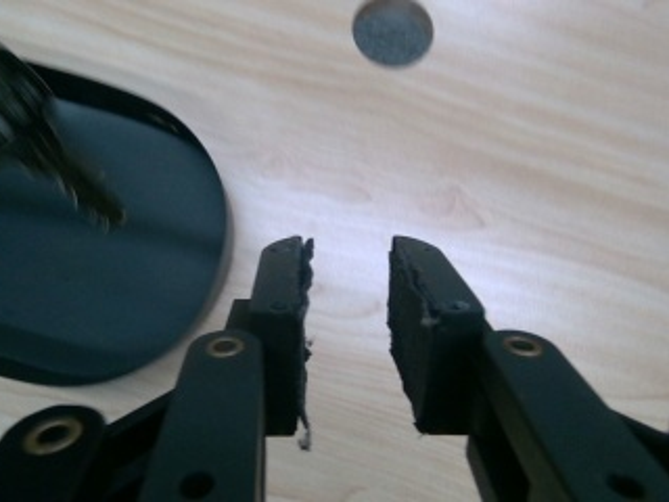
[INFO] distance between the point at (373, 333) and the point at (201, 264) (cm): 10.2
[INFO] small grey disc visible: YES
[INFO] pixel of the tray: (80, 283)
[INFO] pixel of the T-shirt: Can't see any T-shirt
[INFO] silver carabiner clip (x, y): Silver carabiner clip not visible
